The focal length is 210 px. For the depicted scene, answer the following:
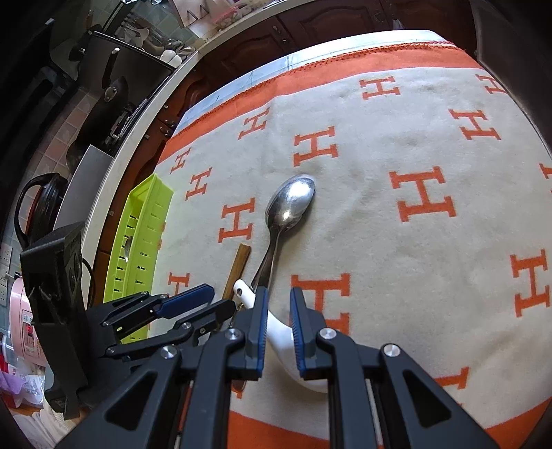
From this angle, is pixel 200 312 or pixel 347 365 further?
pixel 200 312

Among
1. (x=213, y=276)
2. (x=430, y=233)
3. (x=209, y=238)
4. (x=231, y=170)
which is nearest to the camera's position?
(x=430, y=233)

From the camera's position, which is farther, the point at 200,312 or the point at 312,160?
the point at 312,160

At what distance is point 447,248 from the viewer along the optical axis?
10.8 cm

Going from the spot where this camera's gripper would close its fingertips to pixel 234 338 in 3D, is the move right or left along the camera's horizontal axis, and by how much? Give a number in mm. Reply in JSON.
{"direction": "left", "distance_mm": 18}

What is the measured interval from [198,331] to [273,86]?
351mm

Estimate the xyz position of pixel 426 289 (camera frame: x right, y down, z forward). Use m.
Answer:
(0.097, 0.033, 0.109)

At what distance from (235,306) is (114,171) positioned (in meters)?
0.464

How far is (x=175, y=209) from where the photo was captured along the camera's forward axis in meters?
0.292

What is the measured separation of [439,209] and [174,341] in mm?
204

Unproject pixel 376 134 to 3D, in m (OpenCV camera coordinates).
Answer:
(0.092, -0.096, 0.163)

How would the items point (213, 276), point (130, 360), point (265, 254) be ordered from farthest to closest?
point (213, 276) → point (265, 254) → point (130, 360)

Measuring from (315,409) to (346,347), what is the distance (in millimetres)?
93

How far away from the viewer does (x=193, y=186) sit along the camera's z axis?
286 millimetres

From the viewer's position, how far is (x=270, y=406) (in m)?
0.130

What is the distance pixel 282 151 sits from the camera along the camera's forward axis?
21.5 cm

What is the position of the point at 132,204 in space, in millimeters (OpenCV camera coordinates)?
(-282, -66, 342)

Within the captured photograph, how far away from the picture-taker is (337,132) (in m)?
0.186

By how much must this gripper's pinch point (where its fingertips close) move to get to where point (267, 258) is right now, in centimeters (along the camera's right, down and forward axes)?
(-0.9, -2.0, 4.6)

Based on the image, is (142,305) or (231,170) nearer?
(142,305)

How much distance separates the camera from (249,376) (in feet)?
0.220

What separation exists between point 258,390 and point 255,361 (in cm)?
10.4

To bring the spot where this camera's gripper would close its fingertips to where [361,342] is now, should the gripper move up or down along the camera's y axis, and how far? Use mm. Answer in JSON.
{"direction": "down", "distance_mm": 32}

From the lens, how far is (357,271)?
5.41 inches

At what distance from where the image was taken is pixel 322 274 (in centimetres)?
15.1

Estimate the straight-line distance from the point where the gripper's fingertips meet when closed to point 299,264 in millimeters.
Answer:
41

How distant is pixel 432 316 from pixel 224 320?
15.9 cm
